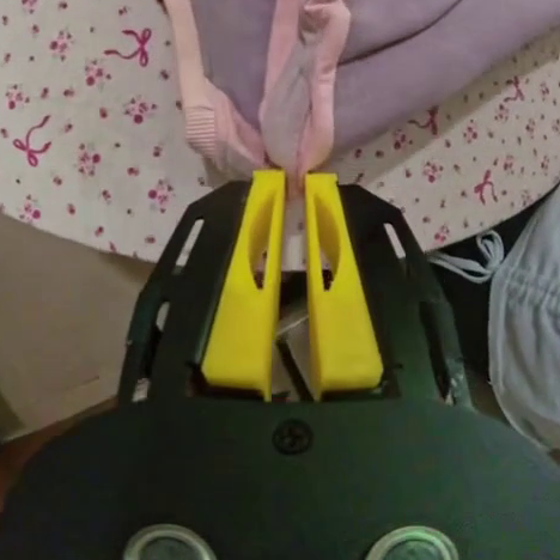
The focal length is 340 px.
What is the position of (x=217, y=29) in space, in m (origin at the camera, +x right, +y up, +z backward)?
(-0.039, 0.142, -0.155)

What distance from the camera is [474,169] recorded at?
240 millimetres

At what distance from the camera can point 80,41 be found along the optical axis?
0.150 metres

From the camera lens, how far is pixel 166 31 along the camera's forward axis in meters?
0.159

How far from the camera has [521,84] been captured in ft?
0.730

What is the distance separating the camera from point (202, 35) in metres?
0.154

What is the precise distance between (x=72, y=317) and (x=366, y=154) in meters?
1.105

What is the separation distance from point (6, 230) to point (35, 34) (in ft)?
3.246

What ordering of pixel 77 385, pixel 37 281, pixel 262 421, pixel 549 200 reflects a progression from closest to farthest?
pixel 262 421 < pixel 549 200 < pixel 37 281 < pixel 77 385

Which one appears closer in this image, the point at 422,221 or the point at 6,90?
the point at 6,90

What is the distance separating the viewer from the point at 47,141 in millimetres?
169

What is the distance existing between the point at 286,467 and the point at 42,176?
21.5 centimetres

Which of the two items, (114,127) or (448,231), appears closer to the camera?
(114,127)

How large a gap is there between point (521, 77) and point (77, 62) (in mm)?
366

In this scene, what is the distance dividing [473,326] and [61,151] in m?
0.401

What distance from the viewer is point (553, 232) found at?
25.5cm

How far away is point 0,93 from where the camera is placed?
0.492 feet

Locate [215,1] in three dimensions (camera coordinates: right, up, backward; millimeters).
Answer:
(-41, 160, -149)

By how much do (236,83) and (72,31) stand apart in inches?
4.56

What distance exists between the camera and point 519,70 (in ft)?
0.712

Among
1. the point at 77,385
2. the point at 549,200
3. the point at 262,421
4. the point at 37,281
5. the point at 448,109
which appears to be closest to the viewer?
the point at 262,421

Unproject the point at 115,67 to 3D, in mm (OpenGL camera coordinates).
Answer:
(-104, 121, -162)

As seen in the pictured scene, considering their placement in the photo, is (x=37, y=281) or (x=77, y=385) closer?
(x=37, y=281)
